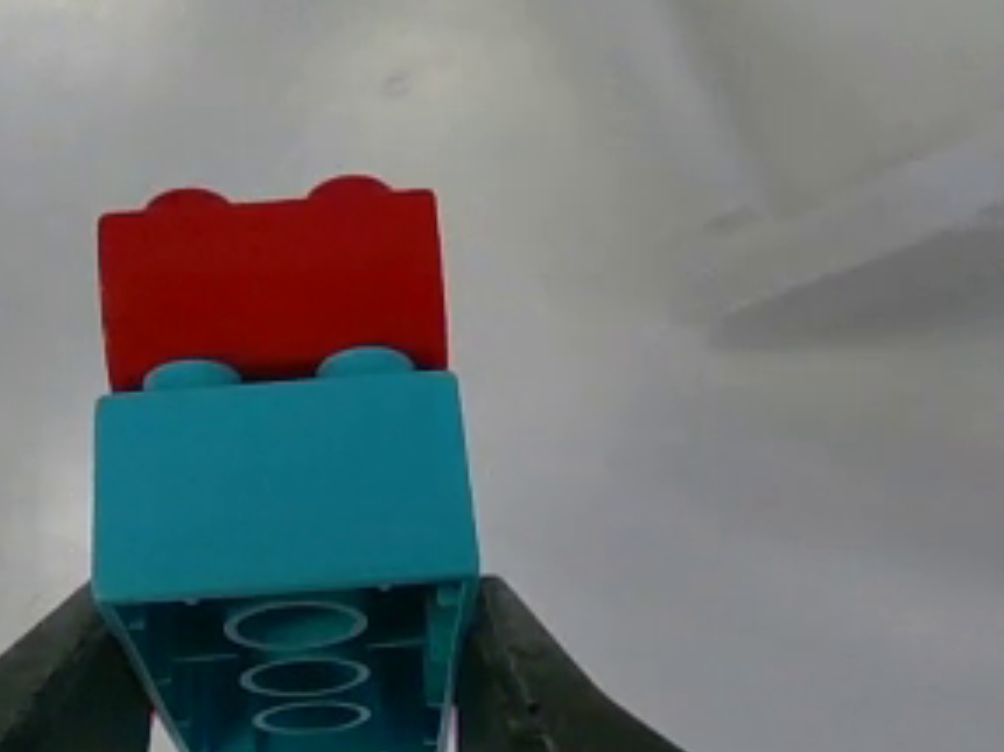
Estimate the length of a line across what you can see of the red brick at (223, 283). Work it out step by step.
Physical size ≈ 3.2 cm
Edges: (99, 292), (441, 269)
Apparent size = √((441 - 99)² + (292 - 269)²) = 343 px
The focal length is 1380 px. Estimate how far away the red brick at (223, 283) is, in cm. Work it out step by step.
Depth = focal length × physical size / apparent size = 1380 × 3.2 / 343 = 12.9 cm
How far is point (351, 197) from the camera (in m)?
0.128
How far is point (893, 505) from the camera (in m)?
0.279
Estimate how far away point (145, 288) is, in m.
0.126
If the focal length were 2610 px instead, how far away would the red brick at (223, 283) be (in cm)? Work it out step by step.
Depth = focal length × physical size / apparent size = 2610 × 3.2 / 343 = 24.3 cm
